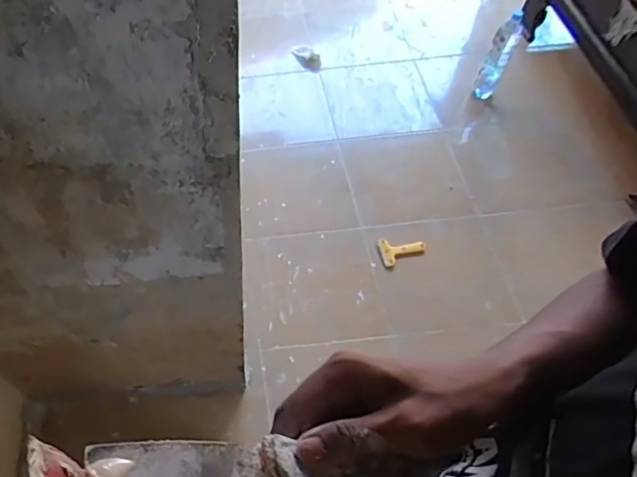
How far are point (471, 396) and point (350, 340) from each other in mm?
1322

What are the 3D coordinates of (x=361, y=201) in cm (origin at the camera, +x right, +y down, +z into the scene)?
(12.6, -11.8, 182.9)

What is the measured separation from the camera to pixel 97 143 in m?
0.588

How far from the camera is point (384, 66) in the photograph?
221.3 cm

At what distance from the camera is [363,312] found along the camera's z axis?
5.331ft

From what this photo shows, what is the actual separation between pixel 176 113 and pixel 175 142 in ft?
0.150

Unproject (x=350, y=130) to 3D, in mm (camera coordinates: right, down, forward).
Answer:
(94, -393, 2021)

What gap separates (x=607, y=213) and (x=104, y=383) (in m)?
1.681

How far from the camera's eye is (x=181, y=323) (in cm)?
103.4

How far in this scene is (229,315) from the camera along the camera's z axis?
3.389 ft

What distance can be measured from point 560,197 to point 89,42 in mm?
1798

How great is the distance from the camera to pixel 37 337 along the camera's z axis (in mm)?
983

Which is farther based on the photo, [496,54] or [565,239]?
[496,54]

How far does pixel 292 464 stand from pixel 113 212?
0.543 m

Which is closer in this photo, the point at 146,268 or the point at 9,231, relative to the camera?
the point at 9,231

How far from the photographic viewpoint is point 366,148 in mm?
1928

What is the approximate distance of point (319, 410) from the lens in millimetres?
277

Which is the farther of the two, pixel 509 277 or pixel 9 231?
pixel 509 277

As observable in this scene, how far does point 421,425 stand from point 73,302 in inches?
31.20

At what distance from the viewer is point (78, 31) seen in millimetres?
468

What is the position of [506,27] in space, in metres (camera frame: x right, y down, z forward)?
(0.603, -0.707, 1.984)

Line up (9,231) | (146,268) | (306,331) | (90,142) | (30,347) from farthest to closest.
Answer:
(306,331)
(30,347)
(146,268)
(9,231)
(90,142)

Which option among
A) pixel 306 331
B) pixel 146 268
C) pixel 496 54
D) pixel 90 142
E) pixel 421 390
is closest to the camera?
pixel 421 390
